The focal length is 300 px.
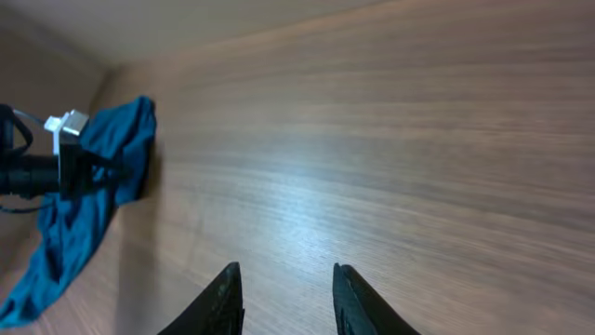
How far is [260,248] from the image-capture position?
32.7 centimetres

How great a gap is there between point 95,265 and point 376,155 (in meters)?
0.501

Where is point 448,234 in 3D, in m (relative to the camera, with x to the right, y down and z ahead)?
(0.119, 0.053, 0.233)

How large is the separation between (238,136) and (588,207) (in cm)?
35.7

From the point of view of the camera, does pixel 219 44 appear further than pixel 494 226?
Yes

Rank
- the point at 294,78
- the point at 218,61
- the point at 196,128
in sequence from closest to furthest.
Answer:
1. the point at 294,78
2. the point at 196,128
3. the point at 218,61

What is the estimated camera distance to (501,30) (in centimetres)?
26.8

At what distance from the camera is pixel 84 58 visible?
83.2 centimetres

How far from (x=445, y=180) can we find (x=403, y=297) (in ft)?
0.326

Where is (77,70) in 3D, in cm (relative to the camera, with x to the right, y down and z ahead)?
(-60.1, -26.6, 82.6)

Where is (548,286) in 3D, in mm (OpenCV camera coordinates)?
(162, 76, 191)

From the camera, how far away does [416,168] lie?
26.5 centimetres

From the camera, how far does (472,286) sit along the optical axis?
21.2 centimetres

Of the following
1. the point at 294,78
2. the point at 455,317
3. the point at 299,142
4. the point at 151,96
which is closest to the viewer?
the point at 455,317

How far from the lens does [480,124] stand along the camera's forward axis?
0.817 feet

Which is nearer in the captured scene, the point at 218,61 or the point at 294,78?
the point at 294,78

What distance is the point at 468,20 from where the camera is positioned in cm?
28.9

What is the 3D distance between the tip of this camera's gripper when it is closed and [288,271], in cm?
21.4

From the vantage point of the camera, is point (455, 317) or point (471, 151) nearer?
point (455, 317)

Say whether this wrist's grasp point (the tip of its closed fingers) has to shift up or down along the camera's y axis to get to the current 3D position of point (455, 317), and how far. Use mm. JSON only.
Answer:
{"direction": "down", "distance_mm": 72}

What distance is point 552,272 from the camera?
0.192 m

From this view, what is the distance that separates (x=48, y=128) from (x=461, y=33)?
0.555 metres

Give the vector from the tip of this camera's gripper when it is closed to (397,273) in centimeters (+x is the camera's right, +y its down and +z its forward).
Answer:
(8.3, 5.1, 14.8)

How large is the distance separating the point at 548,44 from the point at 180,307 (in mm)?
452

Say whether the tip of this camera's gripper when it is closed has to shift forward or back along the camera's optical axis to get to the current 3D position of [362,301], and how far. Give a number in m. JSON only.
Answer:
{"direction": "back", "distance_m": 0.027}

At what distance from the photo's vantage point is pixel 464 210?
9.15 inches

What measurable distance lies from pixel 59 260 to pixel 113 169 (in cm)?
25.2
